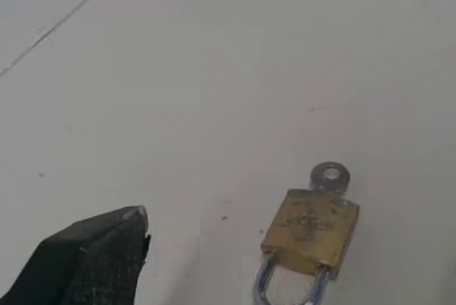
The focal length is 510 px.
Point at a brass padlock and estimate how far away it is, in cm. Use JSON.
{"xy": [311, 231], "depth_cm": 15.0}
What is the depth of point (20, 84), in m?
0.235
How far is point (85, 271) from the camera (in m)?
0.072
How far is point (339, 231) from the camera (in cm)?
15.0
